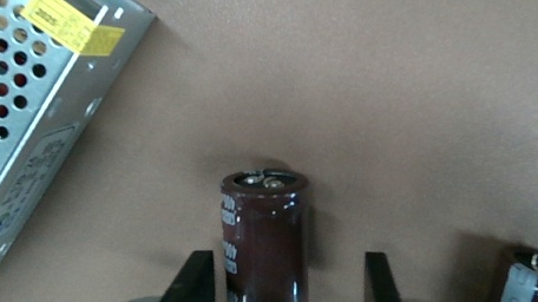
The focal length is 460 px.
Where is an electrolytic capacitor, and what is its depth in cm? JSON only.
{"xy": [263, 268], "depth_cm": 14.2}
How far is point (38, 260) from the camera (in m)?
0.174
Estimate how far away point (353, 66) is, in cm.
16.3
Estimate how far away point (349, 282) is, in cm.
17.5
